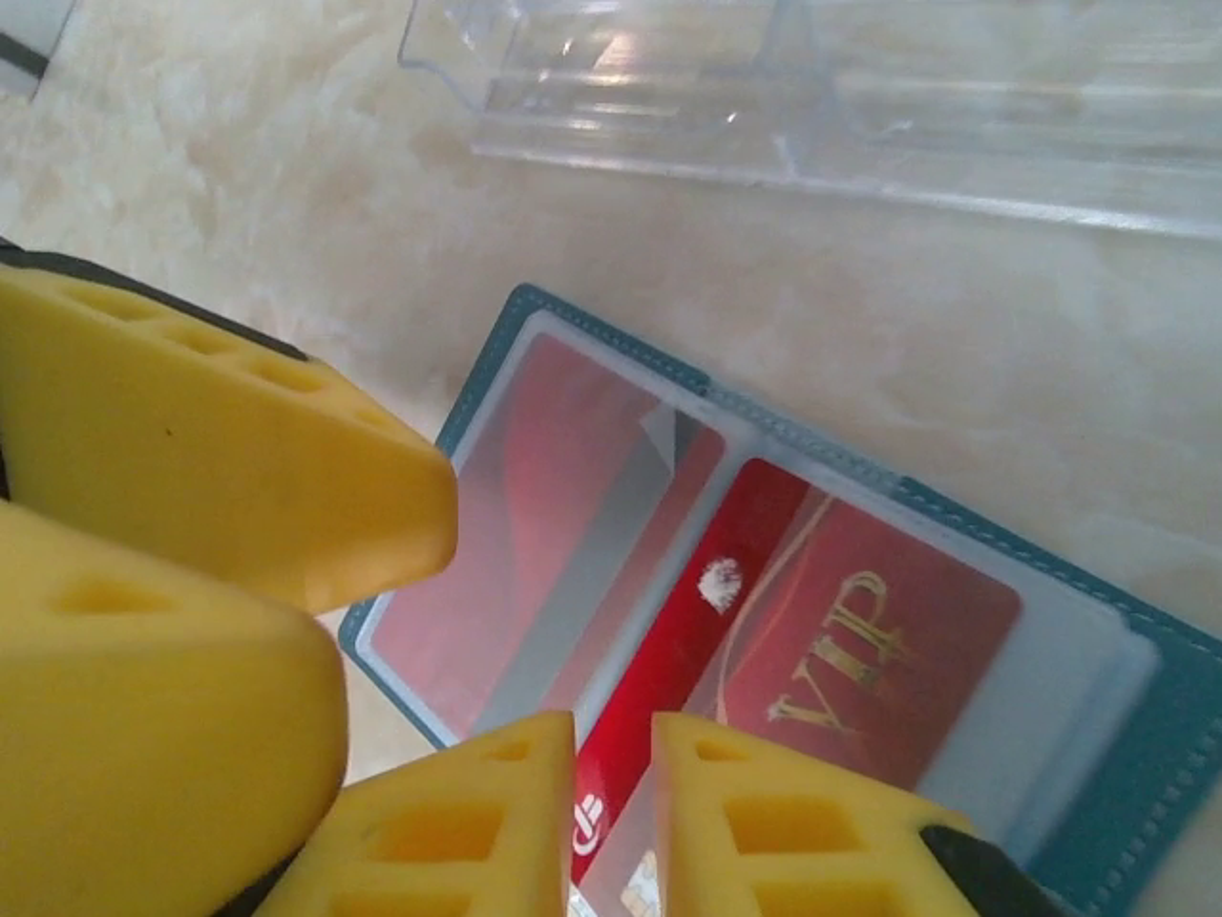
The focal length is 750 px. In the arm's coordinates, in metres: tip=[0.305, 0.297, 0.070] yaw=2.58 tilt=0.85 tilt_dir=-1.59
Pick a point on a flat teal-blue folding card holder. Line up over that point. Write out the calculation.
Flat teal-blue folding card holder: pixel (1146, 793)
Where the gripper would land: (616, 750)
Offset right in the image ≈ 0.057 m
Offset up in the image ≈ -0.009 m
Image right, in the arm's axes = (cos(yaw), sin(yaw)) = (cos(2.58), sin(2.58)) = (-0.846, 0.533)
Image up, in the arm's axes = (-sin(yaw), cos(yaw)) = (-0.533, -0.846)
Move = offset right × image right + offset up × image up = 0.057 × (-0.846, 0.533) + (-0.009) × (-0.533, -0.846) = (-0.043, 0.038) m
New position = tip + move = (0.305, 0.297) + (-0.043, 0.038) = (0.262, 0.335) m
Length of the move = √((-0.043)² + 0.038²) = 0.057 m
Already lined up (within 0.02 m)? 0.057 ≥ 0.02, so no
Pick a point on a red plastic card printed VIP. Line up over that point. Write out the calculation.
Red plastic card printed VIP: pixel (860, 631)
Where the gripper would land: (616, 750)
Offset right in the image ≈ 0.020 m
Offset up in the image ≈ 0.015 m
Image right, in the arm's axes = (cos(yaw), sin(yaw)) = (cos(2.58), sin(2.58)) = (-0.846, 0.533)
Image up, in the arm's axes = (-sin(yaw), cos(yaw)) = (-0.533, -0.846)
Move = offset right × image right + offset up × image up = 0.020 × (-0.846, 0.533) + 0.015 × (-0.533, -0.846) = (-0.025, -0.002) m
New position = tip + move = (0.305, 0.297) + (-0.025, -0.002) = (0.280, 0.295) m
Length of the move = √((-0.025)² + (-0.002)²) = 0.025 m
Already lined up (within 0.02 m)? 0.025 ≥ 0.02, so no
